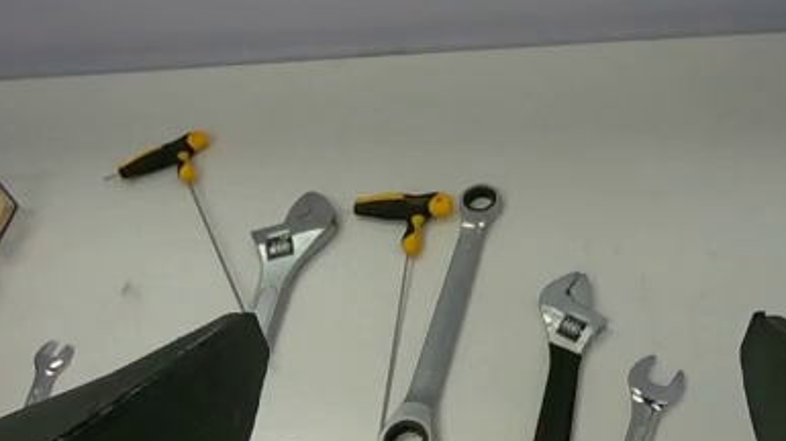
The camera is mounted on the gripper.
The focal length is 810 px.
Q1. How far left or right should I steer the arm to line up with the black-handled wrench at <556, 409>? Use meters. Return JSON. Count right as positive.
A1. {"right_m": 0.036}

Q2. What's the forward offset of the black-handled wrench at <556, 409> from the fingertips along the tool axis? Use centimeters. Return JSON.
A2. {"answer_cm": 16.0}

